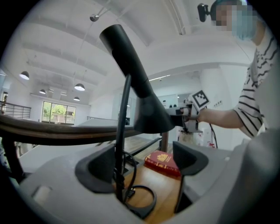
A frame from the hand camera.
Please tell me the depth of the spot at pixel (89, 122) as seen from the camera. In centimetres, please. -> about 134.6 cm
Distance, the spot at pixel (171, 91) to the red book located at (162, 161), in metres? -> about 3.402 m
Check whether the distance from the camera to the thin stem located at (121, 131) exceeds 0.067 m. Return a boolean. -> true
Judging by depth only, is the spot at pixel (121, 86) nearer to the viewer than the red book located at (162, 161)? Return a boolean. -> false
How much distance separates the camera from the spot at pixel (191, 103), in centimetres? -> about 20.2 cm
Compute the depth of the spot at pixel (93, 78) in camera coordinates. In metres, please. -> about 3.641 m
